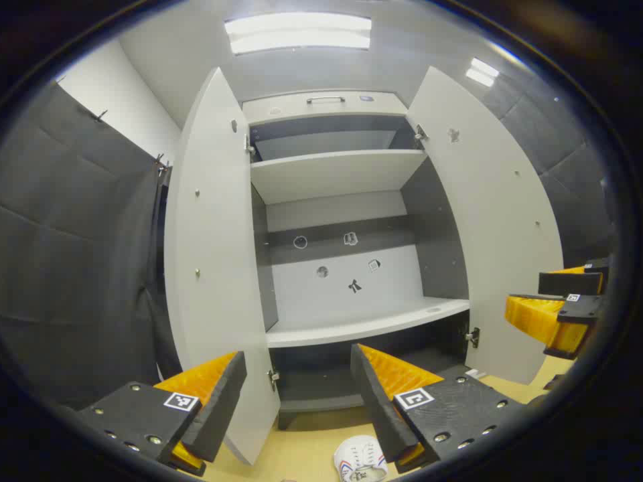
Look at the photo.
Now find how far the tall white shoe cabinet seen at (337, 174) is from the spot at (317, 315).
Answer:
50.4 cm
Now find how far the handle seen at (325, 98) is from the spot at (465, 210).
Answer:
58.2 cm
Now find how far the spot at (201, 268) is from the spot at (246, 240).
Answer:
20.6 cm
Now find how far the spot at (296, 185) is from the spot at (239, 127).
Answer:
27.0 cm
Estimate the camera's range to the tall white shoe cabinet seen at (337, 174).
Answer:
60.9 cm
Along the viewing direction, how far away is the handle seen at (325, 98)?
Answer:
57.9 cm
